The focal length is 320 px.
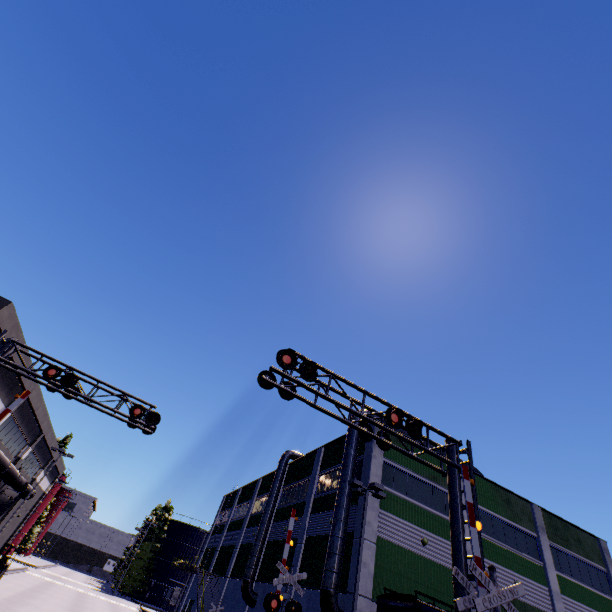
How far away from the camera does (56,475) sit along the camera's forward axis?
153 ft

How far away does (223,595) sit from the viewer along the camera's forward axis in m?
32.3

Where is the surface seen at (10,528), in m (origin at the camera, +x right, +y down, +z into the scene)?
(-36.54, 27.98, 39.58)

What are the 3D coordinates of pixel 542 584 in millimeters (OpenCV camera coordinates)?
(17009, 20219, 22526)

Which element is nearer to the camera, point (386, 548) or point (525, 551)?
point (386, 548)

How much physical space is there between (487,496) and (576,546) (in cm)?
975

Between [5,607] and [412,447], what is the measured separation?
80.3 ft

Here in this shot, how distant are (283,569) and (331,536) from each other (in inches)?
147

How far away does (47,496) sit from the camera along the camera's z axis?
56.9 m

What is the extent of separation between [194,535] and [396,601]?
62.6 m

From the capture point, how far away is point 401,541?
19.6 m

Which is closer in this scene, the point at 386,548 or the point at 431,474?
the point at 386,548

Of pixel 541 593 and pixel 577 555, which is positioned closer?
pixel 541 593

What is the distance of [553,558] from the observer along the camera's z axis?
2446 cm

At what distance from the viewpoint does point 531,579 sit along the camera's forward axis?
73.3 ft

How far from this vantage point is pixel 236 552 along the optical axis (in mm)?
34843

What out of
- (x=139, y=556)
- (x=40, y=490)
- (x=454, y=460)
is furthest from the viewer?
(x=139, y=556)

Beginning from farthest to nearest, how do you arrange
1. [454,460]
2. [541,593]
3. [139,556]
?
[139,556]
[541,593]
[454,460]

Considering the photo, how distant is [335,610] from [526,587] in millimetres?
15108

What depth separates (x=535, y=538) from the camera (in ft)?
81.0

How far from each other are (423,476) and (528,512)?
1100 centimetres

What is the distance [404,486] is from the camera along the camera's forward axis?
72.3ft

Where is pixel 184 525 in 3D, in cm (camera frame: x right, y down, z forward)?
(-2387, 4385, 6255)
